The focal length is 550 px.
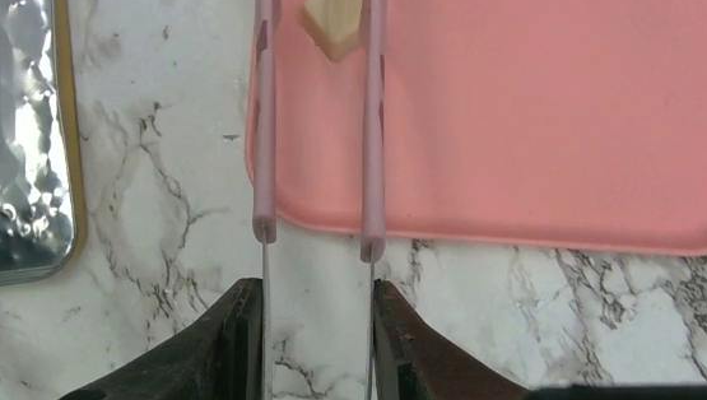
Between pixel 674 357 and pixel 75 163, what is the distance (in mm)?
276

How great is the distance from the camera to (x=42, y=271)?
232 millimetres

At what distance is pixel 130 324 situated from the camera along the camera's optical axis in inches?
9.31

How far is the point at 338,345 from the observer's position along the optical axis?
0.238 meters

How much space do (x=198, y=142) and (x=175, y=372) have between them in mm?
175

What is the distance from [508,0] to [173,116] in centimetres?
15.7

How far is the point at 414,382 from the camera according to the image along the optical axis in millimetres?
78

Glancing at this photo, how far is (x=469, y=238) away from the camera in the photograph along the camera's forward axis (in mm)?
232

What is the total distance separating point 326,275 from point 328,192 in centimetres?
3.6

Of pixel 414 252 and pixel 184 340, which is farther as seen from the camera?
pixel 414 252

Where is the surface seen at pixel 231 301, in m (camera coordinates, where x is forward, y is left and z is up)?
(0.122, 0.027, -0.023)

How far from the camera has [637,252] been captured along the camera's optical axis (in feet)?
0.805

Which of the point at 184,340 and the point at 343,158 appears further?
the point at 343,158

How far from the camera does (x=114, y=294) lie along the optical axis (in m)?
0.237

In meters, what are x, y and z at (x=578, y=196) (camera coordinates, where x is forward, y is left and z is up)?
(0.244, -0.098, 0.001)

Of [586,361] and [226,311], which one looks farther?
[586,361]

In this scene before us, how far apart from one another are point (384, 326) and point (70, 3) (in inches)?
8.84

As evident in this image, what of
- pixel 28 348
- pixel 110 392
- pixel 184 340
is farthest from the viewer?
pixel 28 348

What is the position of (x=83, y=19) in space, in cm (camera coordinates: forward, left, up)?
(24.7, 12.1, 8.1)

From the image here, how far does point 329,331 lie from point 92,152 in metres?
0.131

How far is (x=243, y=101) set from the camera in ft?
0.807

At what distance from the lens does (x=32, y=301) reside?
236mm

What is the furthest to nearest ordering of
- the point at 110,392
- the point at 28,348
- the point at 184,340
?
the point at 28,348
the point at 184,340
the point at 110,392
